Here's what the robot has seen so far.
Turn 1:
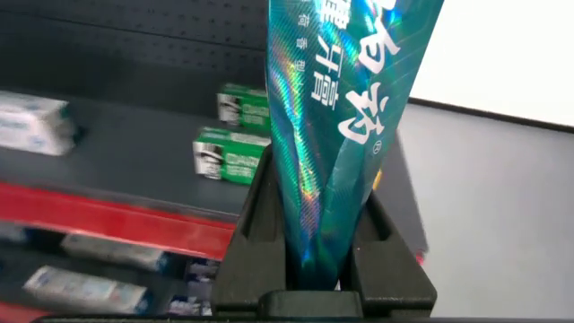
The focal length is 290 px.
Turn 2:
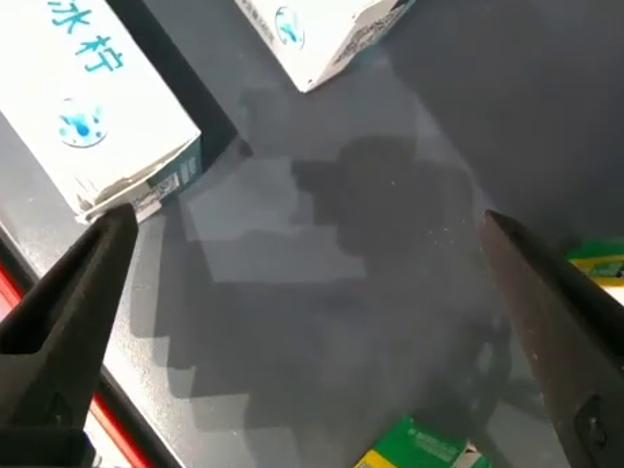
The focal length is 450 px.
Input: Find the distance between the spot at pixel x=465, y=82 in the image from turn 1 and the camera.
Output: 2188 mm
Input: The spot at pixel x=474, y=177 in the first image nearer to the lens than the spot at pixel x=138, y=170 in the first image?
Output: no
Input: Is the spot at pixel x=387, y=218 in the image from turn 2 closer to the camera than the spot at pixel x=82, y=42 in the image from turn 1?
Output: yes
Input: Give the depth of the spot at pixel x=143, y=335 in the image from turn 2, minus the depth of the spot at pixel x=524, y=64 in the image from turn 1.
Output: -1817 mm
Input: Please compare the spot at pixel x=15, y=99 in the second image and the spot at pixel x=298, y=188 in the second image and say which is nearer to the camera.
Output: the spot at pixel x=15, y=99 in the second image
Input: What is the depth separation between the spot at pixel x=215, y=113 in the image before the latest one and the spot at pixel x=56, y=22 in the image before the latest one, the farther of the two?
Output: 106 mm
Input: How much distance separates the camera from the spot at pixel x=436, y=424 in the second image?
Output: 177 mm
